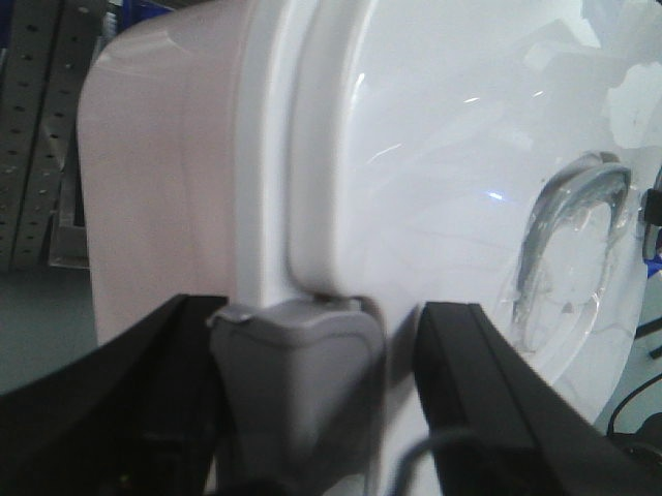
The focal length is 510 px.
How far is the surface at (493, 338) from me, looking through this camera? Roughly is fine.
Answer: Depth: 97 millimeters.
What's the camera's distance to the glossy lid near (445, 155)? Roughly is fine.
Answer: Looks like 114 millimeters.
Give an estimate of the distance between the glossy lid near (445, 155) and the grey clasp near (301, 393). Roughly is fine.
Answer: Just about 60 millimeters.
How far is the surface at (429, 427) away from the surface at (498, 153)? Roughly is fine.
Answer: 69 millimeters or so.
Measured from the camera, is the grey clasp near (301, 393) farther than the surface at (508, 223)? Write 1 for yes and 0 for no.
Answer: 0
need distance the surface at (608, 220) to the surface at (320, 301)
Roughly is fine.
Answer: About 157 millimeters.
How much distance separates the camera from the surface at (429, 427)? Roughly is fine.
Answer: Roughly 96 millimeters from the viewpoint.
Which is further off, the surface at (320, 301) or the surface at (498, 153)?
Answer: It would be the surface at (498, 153).
